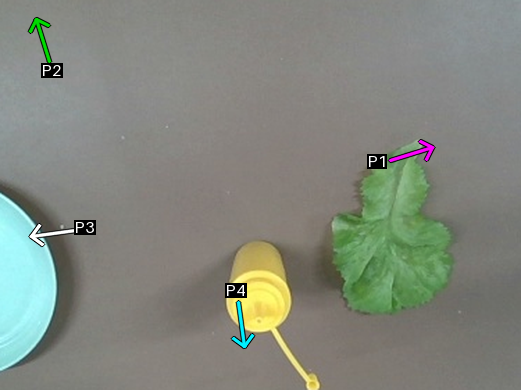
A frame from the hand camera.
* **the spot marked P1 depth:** 20.4 inches
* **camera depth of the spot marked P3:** 20.0 inches
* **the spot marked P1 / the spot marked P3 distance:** 15.4 inches
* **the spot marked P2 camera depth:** 19.8 inches
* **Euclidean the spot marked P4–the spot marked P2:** 14.4 inches
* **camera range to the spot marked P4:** 21.1 inches
